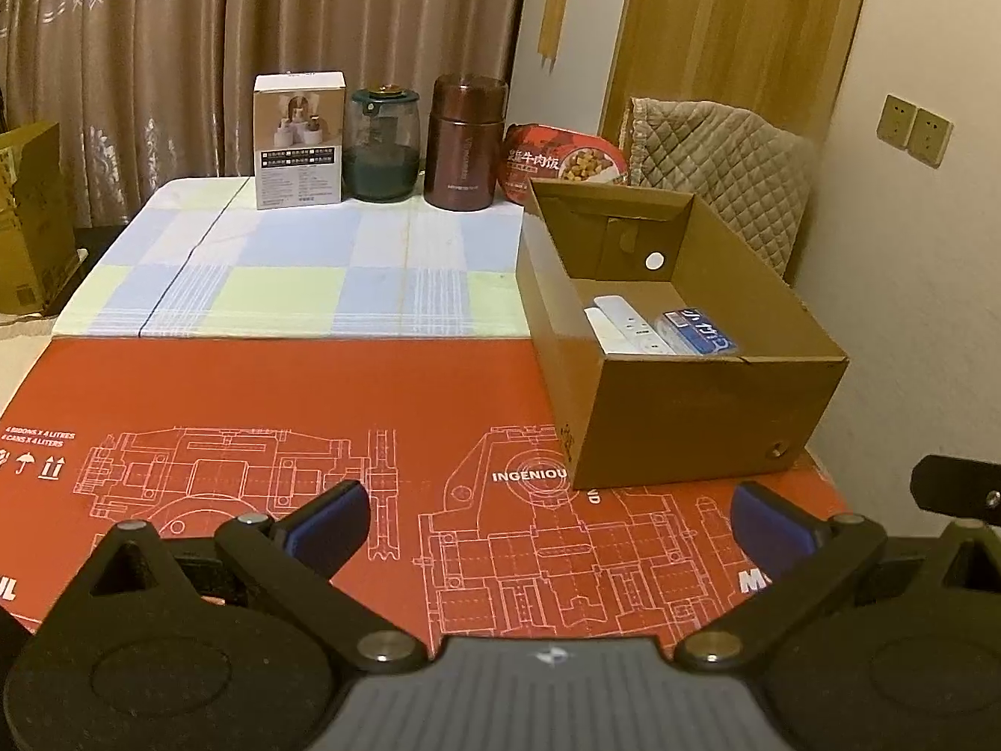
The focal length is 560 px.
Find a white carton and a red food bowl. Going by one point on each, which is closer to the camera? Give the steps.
White carton: pixel (299, 141), depth ≈ 69.2 cm
Red food bowl: pixel (563, 164), depth ≈ 82.9 cm
Compare the depths: 69.2 < 82.9
Closer to the camera: white carton
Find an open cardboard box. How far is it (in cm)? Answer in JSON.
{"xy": [709, 422], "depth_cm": 40.6}
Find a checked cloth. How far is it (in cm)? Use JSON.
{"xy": [305, 265], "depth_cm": 63.0}
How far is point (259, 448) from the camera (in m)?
0.401
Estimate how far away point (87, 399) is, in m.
0.387
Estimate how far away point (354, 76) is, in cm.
144.6
